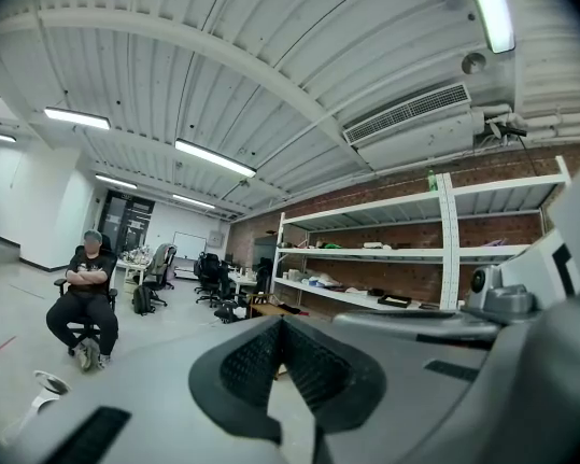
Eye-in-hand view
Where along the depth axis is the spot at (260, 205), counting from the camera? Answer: roughly 4.85 m
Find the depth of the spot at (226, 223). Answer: roughly 5.69 m
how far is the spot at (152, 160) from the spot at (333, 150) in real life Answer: roughly 3.63 m
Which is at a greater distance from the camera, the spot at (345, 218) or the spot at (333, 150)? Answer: the spot at (333, 150)
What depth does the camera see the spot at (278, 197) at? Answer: roughly 3.70 m
